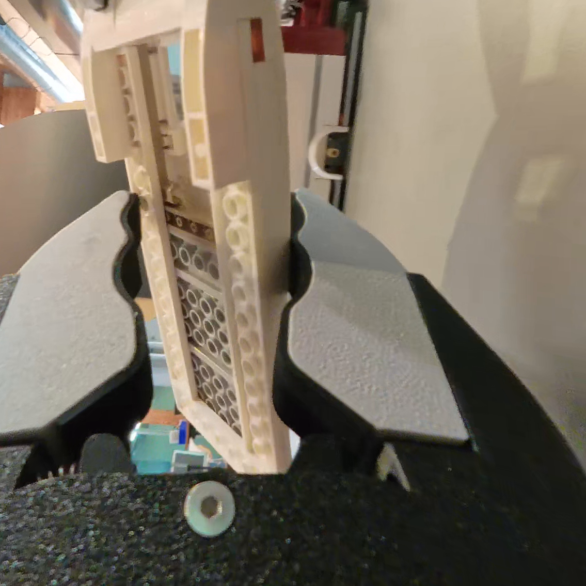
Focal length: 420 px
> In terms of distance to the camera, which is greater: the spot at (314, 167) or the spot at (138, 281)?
It's the spot at (314, 167).
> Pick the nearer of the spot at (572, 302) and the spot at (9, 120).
The spot at (572, 302) is nearer.
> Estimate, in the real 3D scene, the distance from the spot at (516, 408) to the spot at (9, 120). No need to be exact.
They're about 529cm apart.
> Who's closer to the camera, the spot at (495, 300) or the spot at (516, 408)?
The nearer one is the spot at (516, 408).
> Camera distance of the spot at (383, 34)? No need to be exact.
Close to 20cm.
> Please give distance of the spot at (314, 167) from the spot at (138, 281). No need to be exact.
Roughly 17cm.
